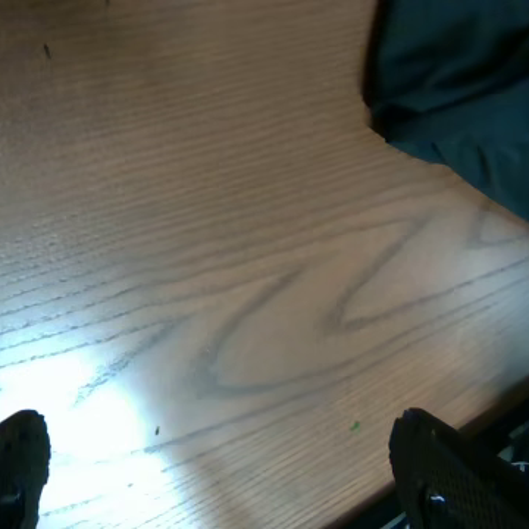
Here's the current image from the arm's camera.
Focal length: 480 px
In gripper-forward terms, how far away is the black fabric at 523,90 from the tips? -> About 9.9in
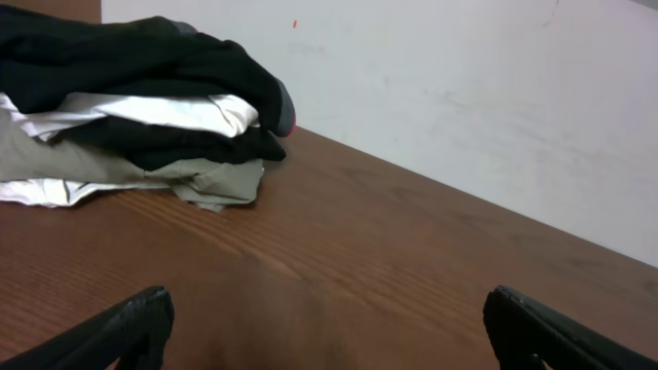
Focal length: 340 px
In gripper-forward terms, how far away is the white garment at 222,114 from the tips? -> About 10.5in
